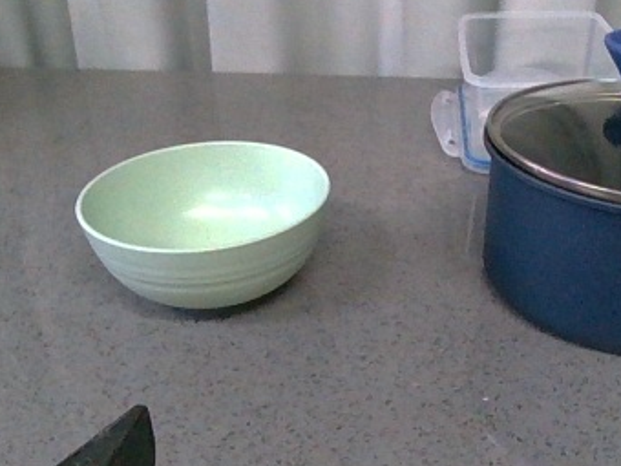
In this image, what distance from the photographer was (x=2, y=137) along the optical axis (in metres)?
0.647

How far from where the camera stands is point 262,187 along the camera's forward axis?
0.459m

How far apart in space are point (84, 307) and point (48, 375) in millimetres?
56

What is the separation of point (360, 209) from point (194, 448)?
23.5 centimetres

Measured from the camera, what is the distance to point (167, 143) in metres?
0.624

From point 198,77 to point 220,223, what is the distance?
361 millimetres

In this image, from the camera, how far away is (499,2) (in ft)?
2.400

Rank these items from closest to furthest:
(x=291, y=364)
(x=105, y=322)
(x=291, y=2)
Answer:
(x=291, y=364), (x=105, y=322), (x=291, y=2)

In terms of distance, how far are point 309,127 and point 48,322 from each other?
1.039 ft

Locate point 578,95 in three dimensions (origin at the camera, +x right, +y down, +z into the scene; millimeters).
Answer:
(155, -80, 412)

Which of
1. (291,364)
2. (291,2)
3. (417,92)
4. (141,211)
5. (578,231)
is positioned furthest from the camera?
(291,2)

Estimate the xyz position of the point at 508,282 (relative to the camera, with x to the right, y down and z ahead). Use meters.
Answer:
(0.106, 0.026, 0.381)

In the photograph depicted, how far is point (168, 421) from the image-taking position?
0.326 meters

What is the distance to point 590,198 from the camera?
1.020ft

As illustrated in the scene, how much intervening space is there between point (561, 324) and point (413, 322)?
76 mm

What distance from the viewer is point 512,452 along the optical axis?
29.7 centimetres

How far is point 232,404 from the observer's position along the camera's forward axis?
33.3cm

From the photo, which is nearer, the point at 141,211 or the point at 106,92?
the point at 141,211

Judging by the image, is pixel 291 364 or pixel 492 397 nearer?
pixel 492 397

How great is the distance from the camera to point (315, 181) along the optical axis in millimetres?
419

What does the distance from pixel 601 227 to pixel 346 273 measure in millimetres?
159

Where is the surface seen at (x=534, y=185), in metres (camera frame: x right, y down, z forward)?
(0.105, -0.022, 0.333)

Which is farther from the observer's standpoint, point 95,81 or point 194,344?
point 95,81
